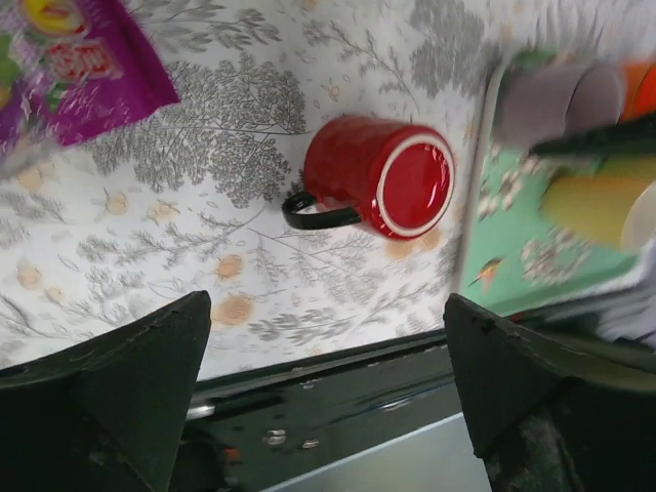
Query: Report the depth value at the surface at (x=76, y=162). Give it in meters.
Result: About 0.242m from the camera.
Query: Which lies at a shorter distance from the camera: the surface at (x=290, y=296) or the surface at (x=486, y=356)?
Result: The surface at (x=486, y=356), I think.
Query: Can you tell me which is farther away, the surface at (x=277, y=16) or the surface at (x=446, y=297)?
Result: Probably the surface at (x=446, y=297).
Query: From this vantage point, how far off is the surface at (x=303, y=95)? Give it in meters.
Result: Estimated at 0.303m.
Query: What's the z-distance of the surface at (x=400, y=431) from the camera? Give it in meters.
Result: 0.496m.
